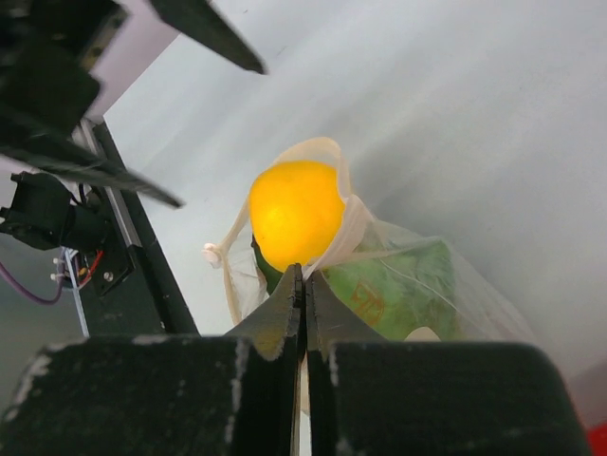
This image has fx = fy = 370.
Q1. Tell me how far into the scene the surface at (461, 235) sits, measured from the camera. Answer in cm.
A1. It's about 35.9 centimetres away.

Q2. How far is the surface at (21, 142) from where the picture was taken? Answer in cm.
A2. Looks like 16.1 centimetres.

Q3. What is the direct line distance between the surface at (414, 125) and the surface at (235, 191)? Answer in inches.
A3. Close to 9.6 inches.

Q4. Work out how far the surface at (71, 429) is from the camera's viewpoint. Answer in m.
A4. I'd say 0.030 metres.

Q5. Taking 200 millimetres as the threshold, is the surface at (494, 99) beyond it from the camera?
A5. yes

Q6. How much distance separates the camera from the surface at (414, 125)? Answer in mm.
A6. About 417 millimetres.

